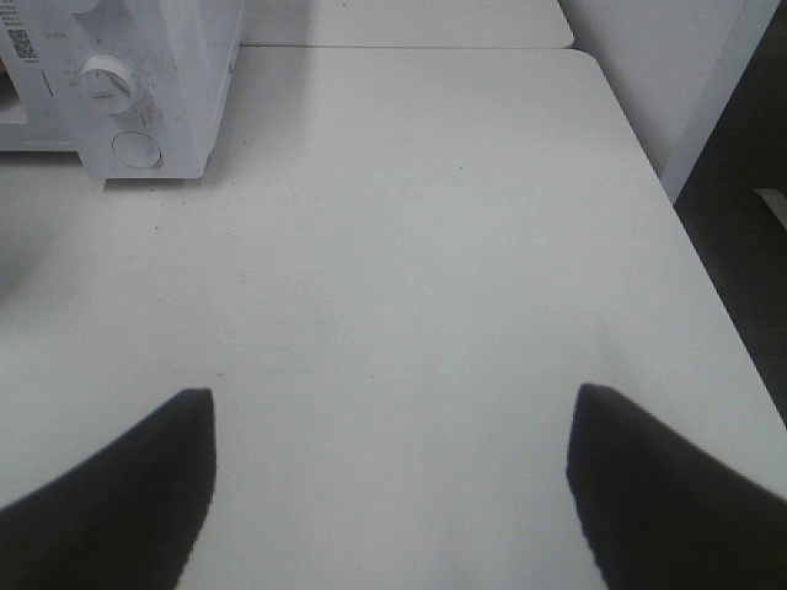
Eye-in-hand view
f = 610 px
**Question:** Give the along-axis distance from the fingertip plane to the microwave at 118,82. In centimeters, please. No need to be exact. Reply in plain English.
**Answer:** Still 35 centimetres.

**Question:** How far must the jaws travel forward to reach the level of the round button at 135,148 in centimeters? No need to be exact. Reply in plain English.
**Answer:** Something like 39 centimetres.

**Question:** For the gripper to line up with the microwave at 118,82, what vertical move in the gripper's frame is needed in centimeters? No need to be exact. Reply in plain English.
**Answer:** That's 4 centimetres up, gripper frame.

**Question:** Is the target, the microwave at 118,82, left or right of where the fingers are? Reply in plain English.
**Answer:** Left, no doubt.

